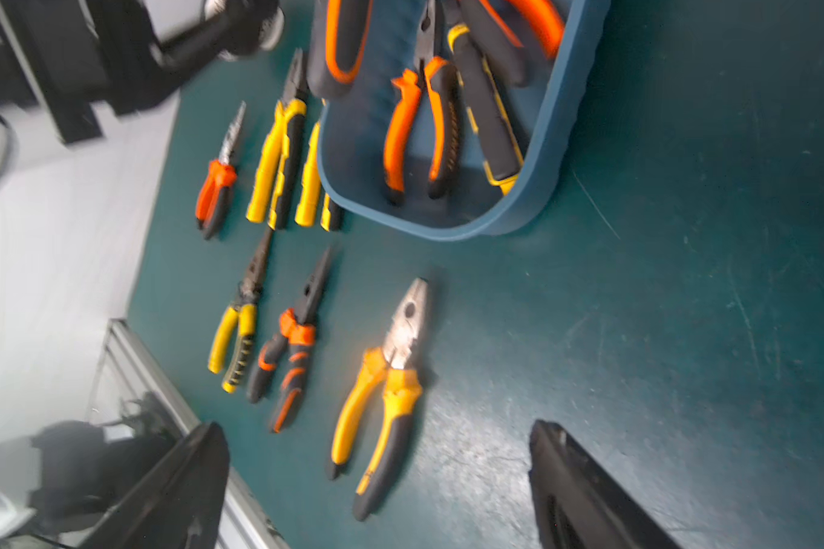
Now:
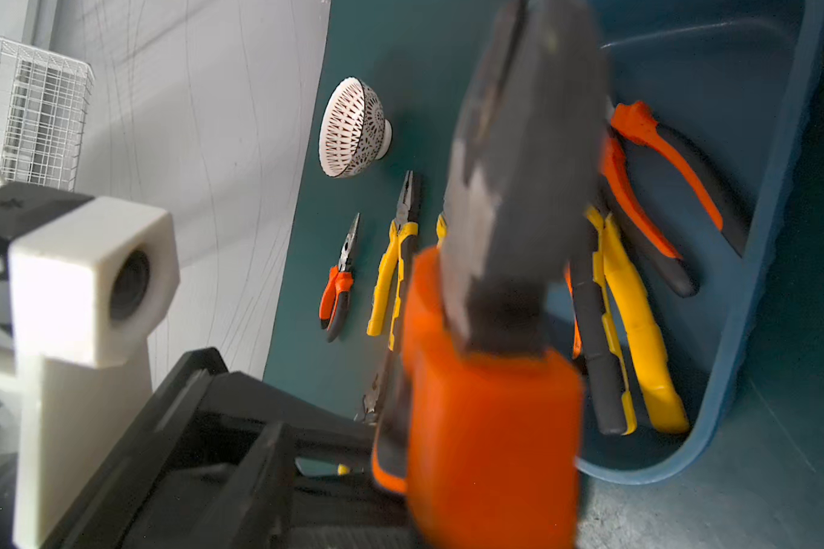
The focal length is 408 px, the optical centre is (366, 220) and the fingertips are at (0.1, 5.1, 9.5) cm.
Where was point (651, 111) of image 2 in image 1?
out of view
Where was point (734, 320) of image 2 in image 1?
[550, 89]
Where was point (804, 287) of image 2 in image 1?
[613, 85]
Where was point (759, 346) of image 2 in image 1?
[580, 140]
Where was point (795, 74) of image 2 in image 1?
out of view
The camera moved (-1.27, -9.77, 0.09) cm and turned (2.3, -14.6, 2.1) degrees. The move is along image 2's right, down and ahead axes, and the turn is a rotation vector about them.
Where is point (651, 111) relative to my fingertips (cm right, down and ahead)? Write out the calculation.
Match in image 1: out of view, so can't triangulate
Depth ≈ 24.9 cm
Right of the camera ≈ 17.3 cm
Down from the camera ≈ -6.2 cm
Offset = (right, down, depth) - fingertips = (17.3, -6.2, 24.9) - (0.1, 5.1, 9.5) = (17.2, -11.3, 15.4) cm
Would closing now pinch that exact spot? no
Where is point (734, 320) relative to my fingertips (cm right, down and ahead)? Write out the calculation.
Match in image 1: (550, 89)
Lens distortion: small
Without the rotation = (550, 89) rotated by (-2.3, 14.6, -2.1) degrees = (685, 77)
Shift in y = 77 - 320 = -243 px
Pixels from centre = 77 - 220 = -143 px
Depth = (focal length × move down - pixels from centre × move ahead) / shift = (408 × (-9.77) - (-143) × 0.09) / (-243) = (-3986.16 - (-12.87)) / (-243) = -3973.29 / (-243) = 16.4 cm
Right of the camera ≈ 14.8 cm
Down from the camera ≈ 3.8 cm
Offset = (right, down, depth) - fingertips = (14.8, 3.8, 16.4) - (0.1, 5.1, 9.5) = (14.7, -1.3, 6.9) cm
Would closing now pinch that exact spot? no
